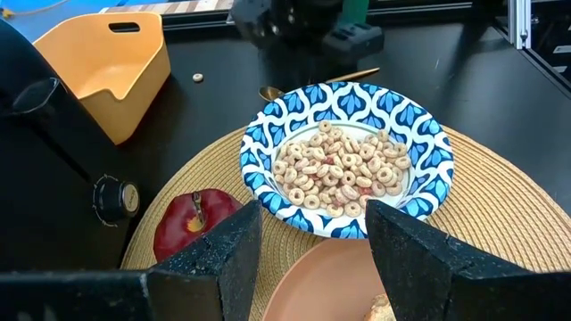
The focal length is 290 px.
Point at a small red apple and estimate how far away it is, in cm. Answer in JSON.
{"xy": [199, 209], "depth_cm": 17.7}
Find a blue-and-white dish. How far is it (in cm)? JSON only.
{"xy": [363, 107], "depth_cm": 31.1}
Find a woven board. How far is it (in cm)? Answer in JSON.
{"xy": [500, 214], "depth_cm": 24.6}
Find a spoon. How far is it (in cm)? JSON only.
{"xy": [268, 92], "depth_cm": 38.7}
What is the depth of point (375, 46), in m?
0.282
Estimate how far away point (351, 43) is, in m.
0.264
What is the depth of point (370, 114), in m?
0.309
